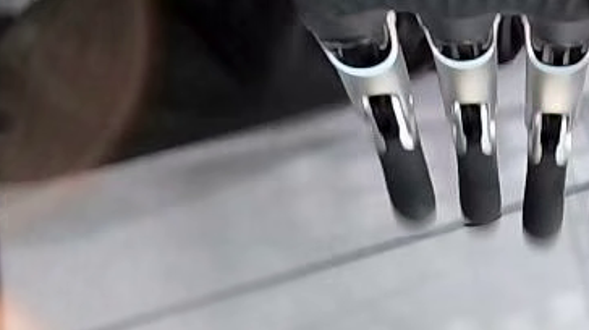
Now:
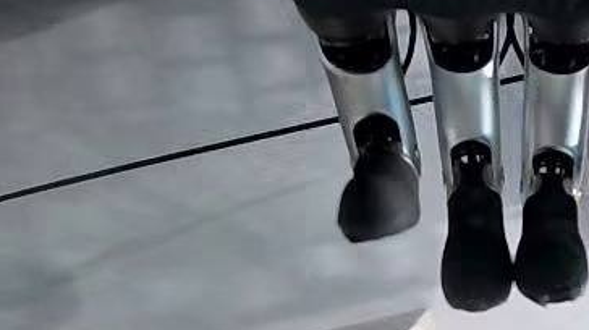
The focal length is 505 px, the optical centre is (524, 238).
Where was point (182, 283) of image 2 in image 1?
out of view
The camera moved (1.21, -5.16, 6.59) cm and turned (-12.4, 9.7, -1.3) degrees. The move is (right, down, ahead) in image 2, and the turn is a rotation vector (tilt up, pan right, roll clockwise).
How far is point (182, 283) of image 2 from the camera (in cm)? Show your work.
Same point in image 1: out of view, so can't triangulate
Depth by eye ≈ 52.1 cm
